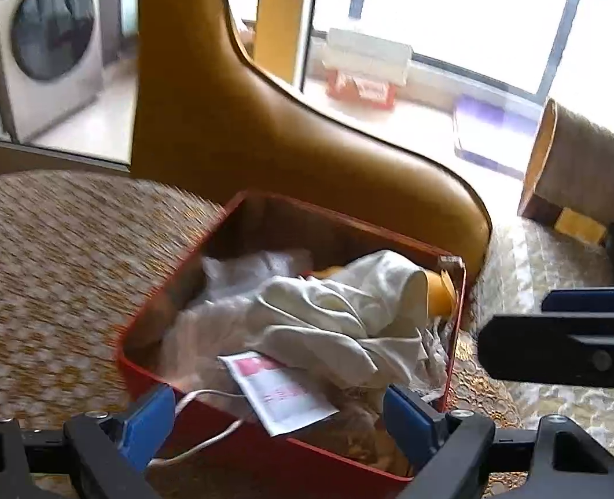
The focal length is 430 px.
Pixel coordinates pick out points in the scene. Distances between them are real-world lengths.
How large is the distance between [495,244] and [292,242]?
380 mm

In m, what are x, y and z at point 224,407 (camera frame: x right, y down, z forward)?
(-0.038, 0.072, 0.188)

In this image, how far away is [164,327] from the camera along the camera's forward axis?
0.857 feet

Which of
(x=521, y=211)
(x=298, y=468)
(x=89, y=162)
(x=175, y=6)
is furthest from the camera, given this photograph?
(x=89, y=162)

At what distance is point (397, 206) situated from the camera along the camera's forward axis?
599mm

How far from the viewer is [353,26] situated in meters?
1.842

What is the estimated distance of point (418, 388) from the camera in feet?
0.707

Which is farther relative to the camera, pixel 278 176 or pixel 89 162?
pixel 89 162

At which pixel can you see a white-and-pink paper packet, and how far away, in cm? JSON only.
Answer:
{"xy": [279, 394], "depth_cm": 19.4}

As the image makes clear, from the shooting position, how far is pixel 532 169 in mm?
653

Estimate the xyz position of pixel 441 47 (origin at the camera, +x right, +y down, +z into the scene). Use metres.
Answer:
(0.697, -1.047, 1.983)

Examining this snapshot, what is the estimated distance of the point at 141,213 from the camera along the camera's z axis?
15.09 inches

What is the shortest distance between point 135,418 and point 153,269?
9.71 inches

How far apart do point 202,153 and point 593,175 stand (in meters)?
0.583

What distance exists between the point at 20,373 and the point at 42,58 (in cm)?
159.4

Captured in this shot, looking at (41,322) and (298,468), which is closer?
(298,468)

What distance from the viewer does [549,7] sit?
65.27 inches

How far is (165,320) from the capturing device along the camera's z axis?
10.26 inches
